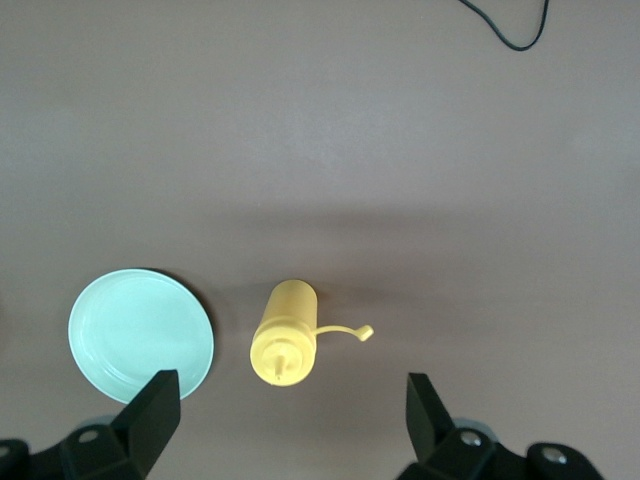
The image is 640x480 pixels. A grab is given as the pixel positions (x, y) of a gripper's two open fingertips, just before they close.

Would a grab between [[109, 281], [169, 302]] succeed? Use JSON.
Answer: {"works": false, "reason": "too_narrow"}

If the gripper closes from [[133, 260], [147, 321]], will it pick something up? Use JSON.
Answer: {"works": true}

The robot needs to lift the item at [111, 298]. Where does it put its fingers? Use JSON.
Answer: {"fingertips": [[132, 261], [146, 321]]}

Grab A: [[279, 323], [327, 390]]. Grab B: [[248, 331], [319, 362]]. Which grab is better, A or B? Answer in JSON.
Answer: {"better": "B", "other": "finger_hits_object"}

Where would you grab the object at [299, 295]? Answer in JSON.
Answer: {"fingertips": [[244, 334], [325, 357]]}

